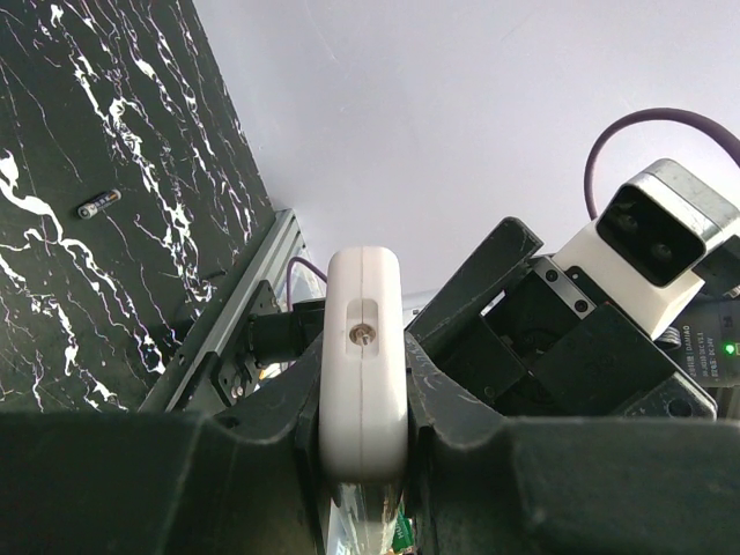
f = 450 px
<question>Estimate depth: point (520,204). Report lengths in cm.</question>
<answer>77.7 cm</answer>
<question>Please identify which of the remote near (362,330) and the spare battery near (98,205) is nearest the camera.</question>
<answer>the remote</answer>
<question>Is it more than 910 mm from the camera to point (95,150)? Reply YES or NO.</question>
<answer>NO</answer>
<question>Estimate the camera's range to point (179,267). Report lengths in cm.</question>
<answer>45.8 cm</answer>
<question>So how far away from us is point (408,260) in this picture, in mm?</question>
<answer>858 mm</answer>
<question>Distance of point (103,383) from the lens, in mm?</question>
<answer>340 mm</answer>
